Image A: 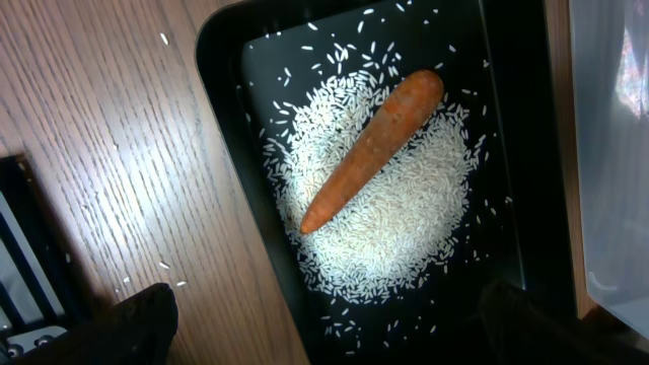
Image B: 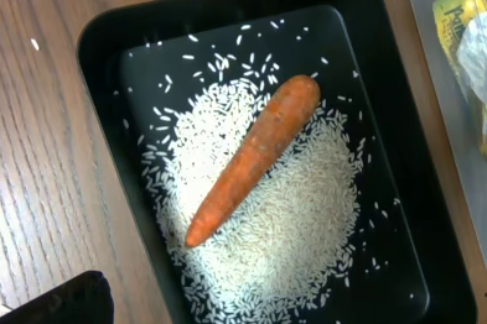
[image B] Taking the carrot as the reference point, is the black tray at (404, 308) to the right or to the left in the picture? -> Right.
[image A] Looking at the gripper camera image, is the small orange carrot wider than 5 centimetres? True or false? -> False.
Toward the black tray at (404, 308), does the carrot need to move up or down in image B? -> Down.
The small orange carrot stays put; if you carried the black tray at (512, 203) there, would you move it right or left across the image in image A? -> Left.
